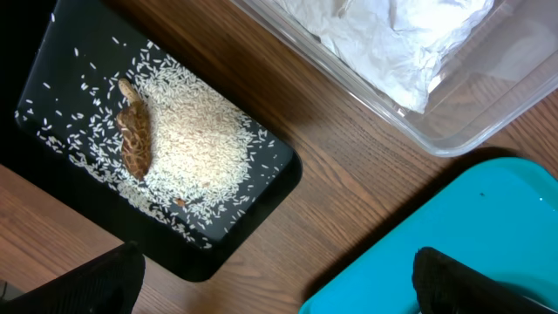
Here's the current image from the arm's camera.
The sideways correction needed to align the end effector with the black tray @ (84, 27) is 17.2 cm to the left.
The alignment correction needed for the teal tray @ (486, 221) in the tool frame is 20.6 cm to the right and 10.8 cm down.
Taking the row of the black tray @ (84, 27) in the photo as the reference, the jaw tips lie below it.
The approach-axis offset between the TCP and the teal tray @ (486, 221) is 15.2 cm.
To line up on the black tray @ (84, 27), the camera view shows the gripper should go up.
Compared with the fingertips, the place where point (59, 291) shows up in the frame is lower.
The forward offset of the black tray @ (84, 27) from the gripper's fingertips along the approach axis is 20.0 cm.
